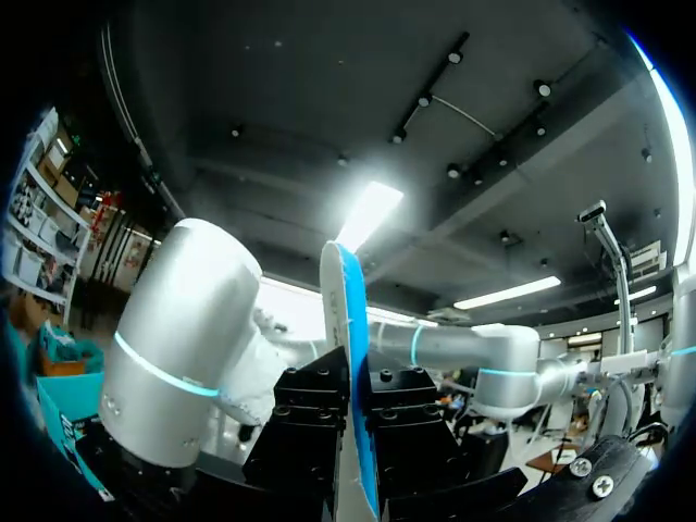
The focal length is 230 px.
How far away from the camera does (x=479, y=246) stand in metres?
2.732

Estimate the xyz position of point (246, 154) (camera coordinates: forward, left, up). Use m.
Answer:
(2.213, 1.247, 1.297)

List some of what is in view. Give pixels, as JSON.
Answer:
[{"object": "blue foam insole", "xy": [344, 317]}]

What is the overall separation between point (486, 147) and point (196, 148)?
3206mm

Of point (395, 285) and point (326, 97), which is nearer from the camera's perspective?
point (326, 97)

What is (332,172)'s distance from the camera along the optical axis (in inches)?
90.99

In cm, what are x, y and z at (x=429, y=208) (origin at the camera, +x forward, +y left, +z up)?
(245.8, -84.4, 67.1)

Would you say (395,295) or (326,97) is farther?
(395,295)

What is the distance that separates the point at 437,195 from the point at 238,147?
7.473 ft

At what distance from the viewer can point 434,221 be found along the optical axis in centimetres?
245.5

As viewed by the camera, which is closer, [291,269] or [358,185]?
[358,185]

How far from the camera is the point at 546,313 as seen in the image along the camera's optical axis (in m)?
4.206

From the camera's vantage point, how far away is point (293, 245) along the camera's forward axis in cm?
385.8

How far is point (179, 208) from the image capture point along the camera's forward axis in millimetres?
2963

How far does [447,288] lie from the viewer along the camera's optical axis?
4032mm

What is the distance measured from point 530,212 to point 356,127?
6.628 feet

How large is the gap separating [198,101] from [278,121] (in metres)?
0.996

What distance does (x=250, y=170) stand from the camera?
242.4 cm
